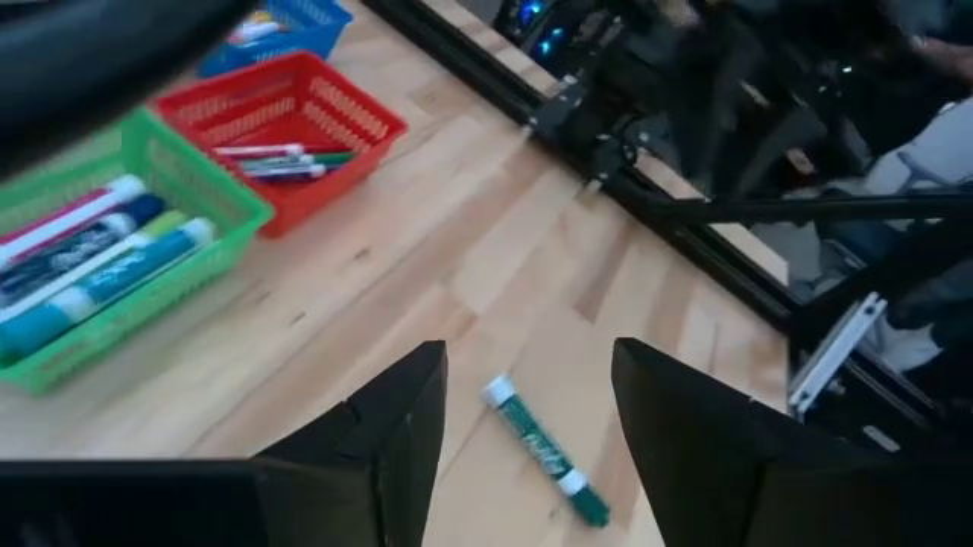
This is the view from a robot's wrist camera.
**If a curtain were drawn across the photo starting from the left edge, would the pink marker seen at (79, 213) be hidden before the centre is?**
yes

**Would the horizontal pixel coordinate of the centre be smaller than that of the blue marker seen at (41, 324)?**
no

